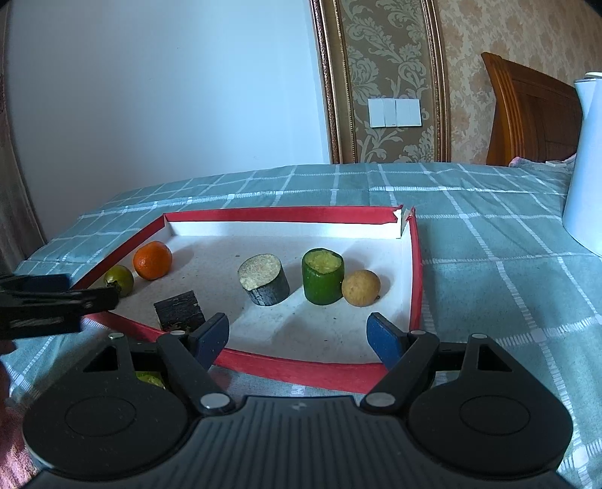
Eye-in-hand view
Prompt: For my lab report, what is the width of the small tan fruit? Use centimetres. Return JSON.
Response: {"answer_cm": 3.0}

Prompt: Estimate how far the green tomato seen at (119, 279) lies from the red-rimmed white tray seen at (286, 215) in the physical scene. Use centimetres. Return JSON.
Response: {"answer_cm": 19.7}

Prompt: Who is nearer to the camera, the small tan fruit or the green tomato? Return JSON.
Response: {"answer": "small tan fruit"}

